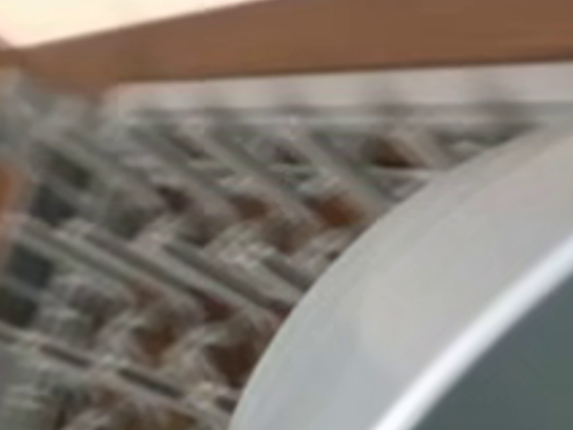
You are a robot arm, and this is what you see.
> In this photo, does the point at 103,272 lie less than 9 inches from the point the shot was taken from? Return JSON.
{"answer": false}
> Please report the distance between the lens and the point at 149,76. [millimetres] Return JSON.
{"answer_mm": 566}
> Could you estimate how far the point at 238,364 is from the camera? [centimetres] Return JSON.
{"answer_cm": 40.7}
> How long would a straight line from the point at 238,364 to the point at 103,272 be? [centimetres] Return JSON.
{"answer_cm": 11.3}
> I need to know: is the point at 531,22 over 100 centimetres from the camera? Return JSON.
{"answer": false}
